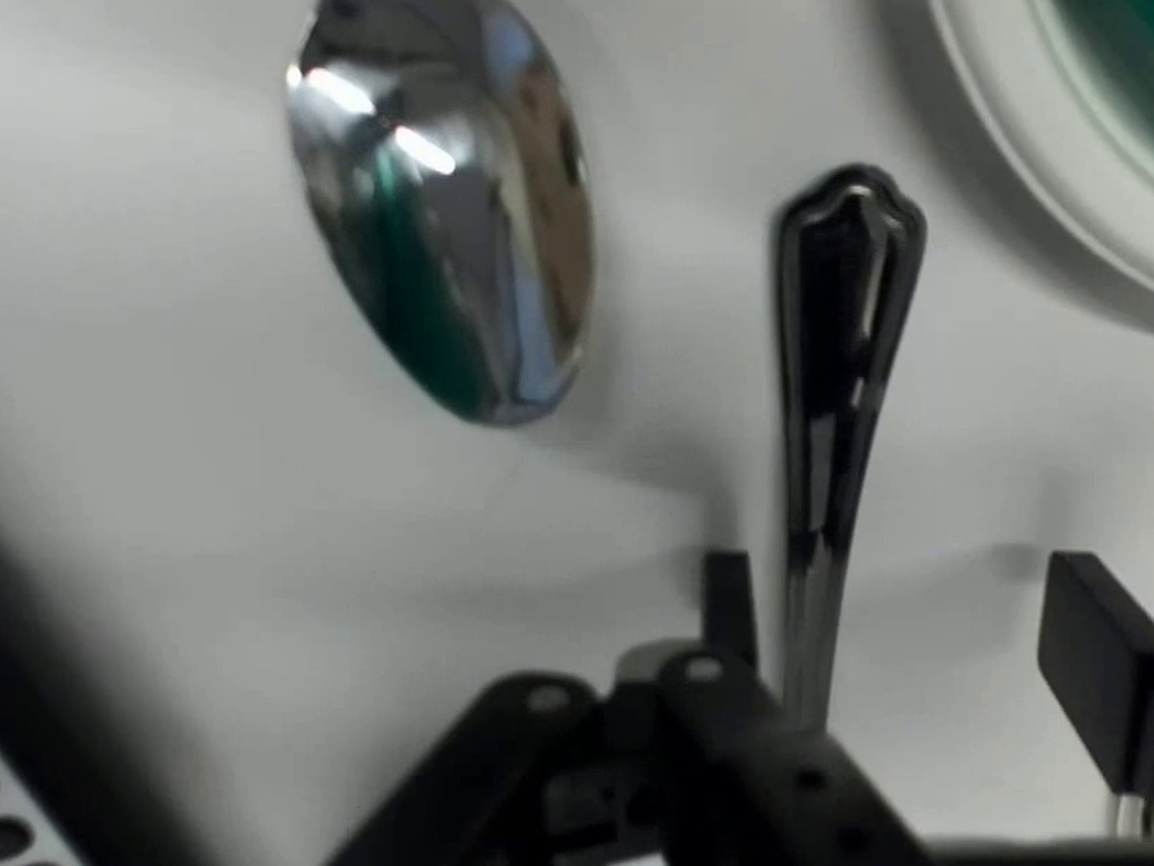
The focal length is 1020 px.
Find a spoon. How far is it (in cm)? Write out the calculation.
Position in the image: (448, 207)
Edge pixels: (318, 229), (584, 185)
Size in pixels = √((584 − 318)² + (229 − 185)²) = 270 px
True size ≈ 3.4 cm
Depth = focal length × true size / size in pixels = 1020 × 3.4 / 270 = 12.8 cm
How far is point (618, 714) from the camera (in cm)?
12.3
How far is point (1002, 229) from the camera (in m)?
0.158
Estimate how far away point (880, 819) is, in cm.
9.1
